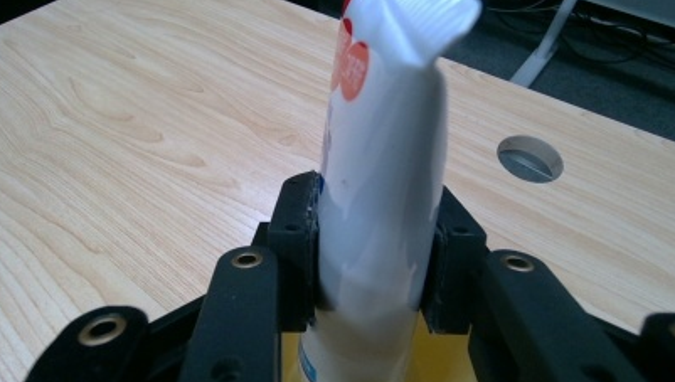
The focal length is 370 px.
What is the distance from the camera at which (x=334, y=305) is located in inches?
3.12

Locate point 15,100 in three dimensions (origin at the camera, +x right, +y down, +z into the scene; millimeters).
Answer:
(-297, -84, 331)

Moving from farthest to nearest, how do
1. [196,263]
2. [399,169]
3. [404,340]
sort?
[196,263] → [404,340] → [399,169]

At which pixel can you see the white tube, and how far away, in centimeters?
(382, 184), 6.3 centimeters

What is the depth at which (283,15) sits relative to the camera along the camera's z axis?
1.371 ft

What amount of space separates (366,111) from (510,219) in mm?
230

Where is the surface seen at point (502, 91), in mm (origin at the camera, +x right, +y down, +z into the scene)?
(152, -92, 339)

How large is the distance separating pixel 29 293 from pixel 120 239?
0.058 metres

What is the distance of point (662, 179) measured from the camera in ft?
0.914

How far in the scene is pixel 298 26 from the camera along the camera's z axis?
40.5cm

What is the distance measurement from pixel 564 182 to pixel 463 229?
244mm

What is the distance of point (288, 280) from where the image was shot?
0.080m

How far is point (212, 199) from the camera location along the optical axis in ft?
0.870

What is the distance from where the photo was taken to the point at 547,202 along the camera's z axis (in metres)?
0.265

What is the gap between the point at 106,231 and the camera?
0.817ft

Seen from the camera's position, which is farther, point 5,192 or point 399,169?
point 5,192

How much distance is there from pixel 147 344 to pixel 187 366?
16 millimetres

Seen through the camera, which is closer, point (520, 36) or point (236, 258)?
point (236, 258)
